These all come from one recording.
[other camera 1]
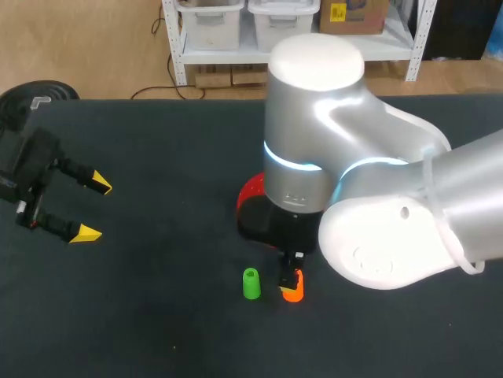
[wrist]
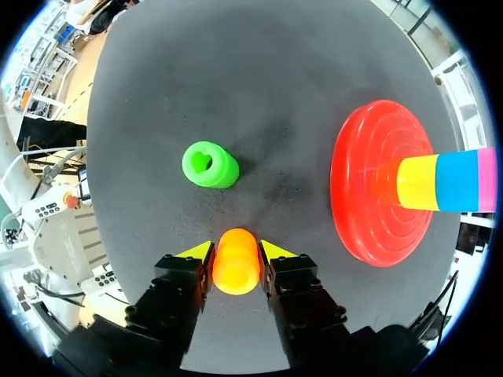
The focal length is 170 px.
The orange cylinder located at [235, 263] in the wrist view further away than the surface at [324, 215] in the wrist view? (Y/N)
N.

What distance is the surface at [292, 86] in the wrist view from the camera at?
12.5 cm.

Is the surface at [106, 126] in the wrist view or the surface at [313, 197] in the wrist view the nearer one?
The surface at [313, 197] in the wrist view.

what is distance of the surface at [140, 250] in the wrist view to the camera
14.0 cm.

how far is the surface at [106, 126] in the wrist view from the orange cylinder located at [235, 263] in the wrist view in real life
21.1 cm.

